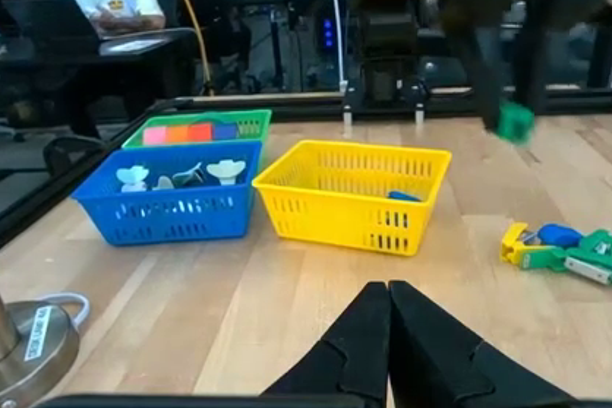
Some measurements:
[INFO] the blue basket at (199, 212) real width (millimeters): 145
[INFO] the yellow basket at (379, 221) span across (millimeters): 148
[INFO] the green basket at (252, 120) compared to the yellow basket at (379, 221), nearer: yellow basket
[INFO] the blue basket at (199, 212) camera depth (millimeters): 409
